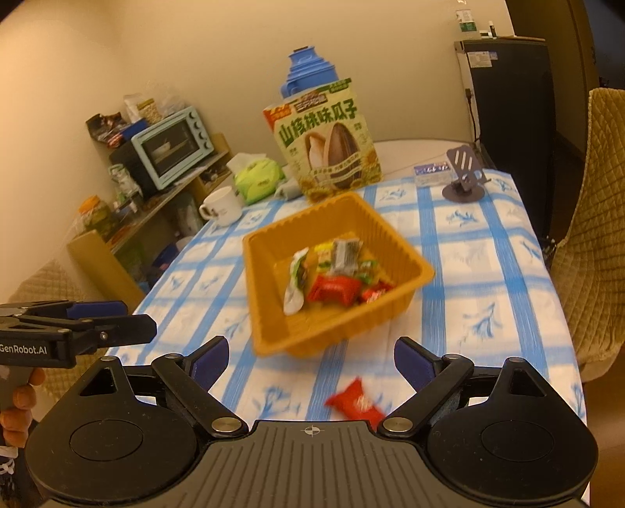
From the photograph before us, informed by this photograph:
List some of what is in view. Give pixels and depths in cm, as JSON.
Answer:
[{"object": "small red-wrapped candy", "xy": [354, 403], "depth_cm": 26.2}]

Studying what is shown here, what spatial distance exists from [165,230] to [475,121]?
1594 mm

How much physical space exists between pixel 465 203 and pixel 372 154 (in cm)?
23.9

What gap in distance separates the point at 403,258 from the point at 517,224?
23.6 cm

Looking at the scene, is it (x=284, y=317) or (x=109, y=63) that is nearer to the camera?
(x=284, y=317)

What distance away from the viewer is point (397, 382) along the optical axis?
0.287 meters

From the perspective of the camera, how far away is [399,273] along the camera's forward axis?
37.1 centimetres

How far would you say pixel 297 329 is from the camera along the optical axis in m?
0.394

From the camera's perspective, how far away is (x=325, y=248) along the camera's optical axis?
0.474 metres

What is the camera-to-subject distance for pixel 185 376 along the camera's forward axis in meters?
0.076

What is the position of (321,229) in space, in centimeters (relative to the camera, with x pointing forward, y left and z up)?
(51.9, -1.7, 7.3)

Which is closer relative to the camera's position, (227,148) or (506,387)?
(506,387)

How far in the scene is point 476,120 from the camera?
0.765 metres

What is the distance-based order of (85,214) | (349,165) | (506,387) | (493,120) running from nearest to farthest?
1. (506,387)
2. (349,165)
3. (493,120)
4. (85,214)

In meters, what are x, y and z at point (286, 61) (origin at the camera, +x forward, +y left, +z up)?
(1.070, 0.117, 0.943)

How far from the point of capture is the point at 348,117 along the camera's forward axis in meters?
0.547

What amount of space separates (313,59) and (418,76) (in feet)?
2.109

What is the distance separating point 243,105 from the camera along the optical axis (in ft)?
4.202
